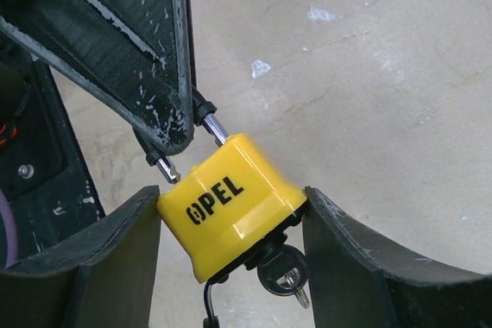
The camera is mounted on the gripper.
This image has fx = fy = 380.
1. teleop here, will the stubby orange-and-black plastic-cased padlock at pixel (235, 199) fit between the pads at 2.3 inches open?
yes
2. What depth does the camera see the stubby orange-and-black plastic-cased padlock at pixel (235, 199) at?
Around 5.0 inches.
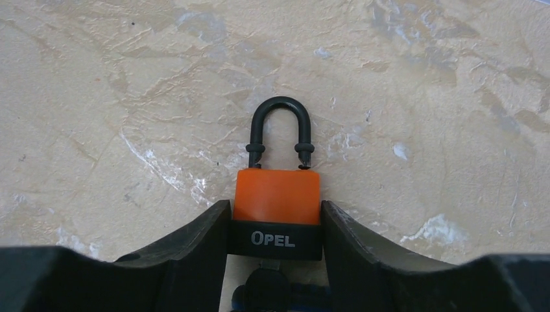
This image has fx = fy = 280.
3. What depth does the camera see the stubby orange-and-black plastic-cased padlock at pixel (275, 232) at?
Around 5.1 inches.
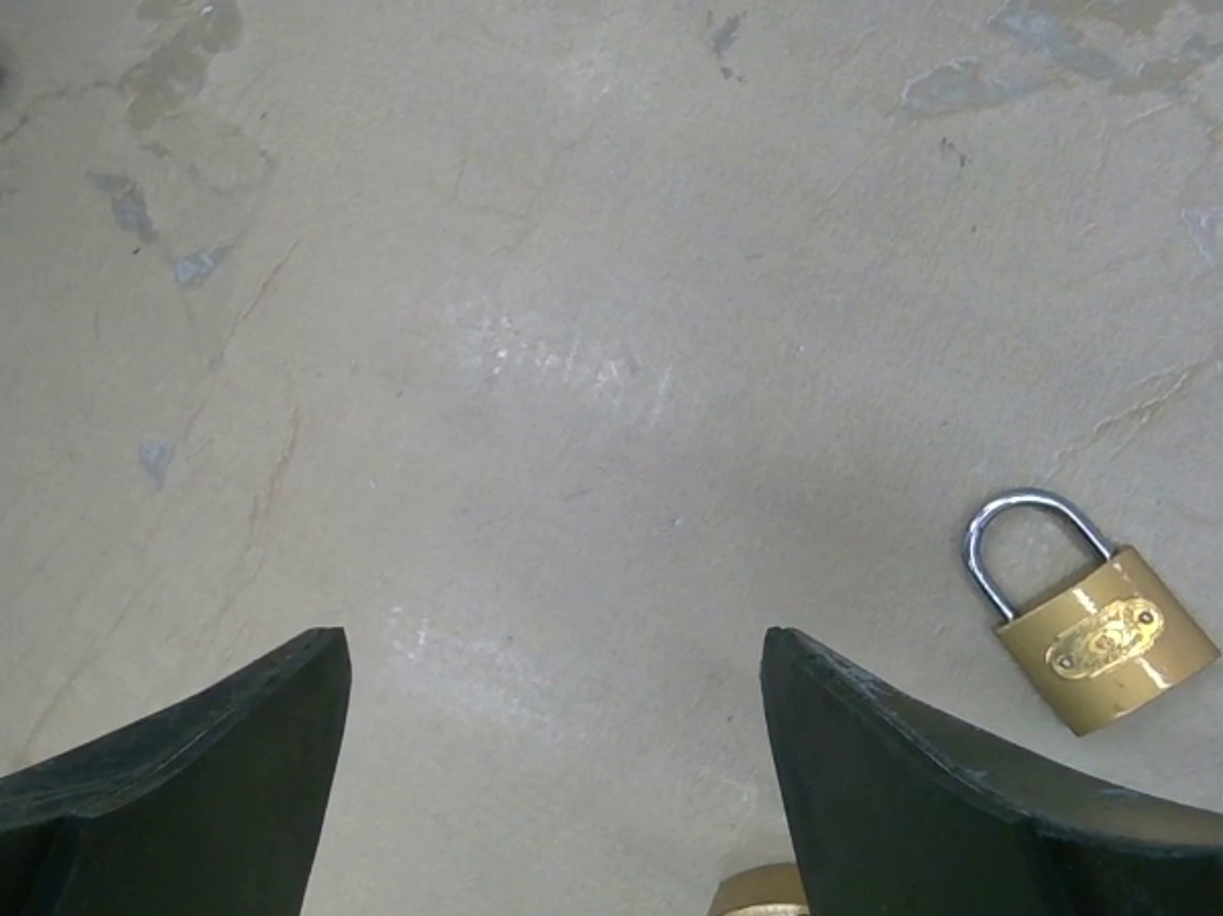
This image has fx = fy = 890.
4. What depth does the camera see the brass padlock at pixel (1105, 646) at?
Around 8.1 inches.
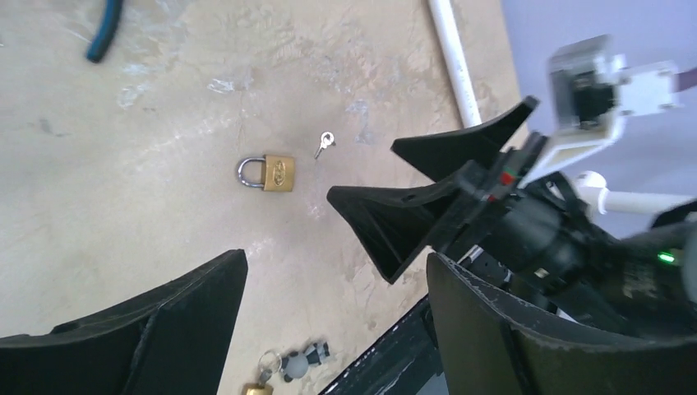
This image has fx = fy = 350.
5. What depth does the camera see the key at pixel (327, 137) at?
Around 15.9 inches.
